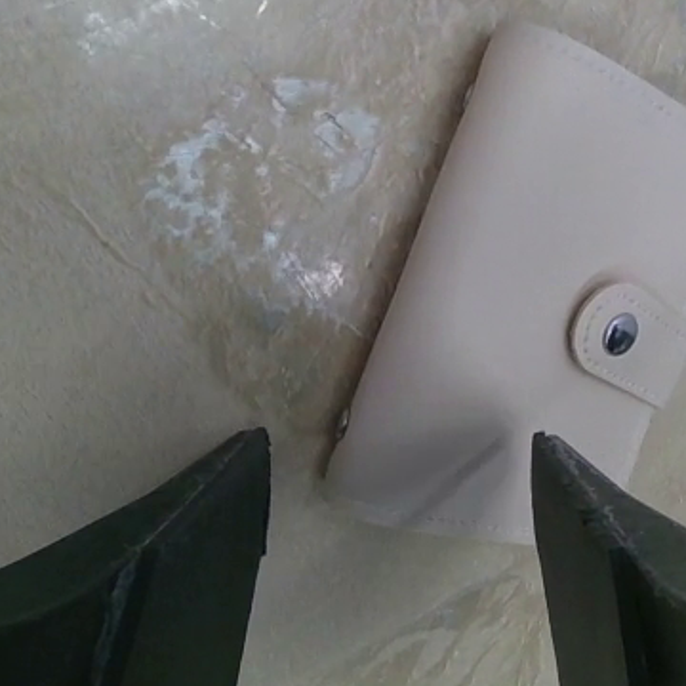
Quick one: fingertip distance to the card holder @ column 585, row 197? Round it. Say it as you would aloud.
Six centimetres
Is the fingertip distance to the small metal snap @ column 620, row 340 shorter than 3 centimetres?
No
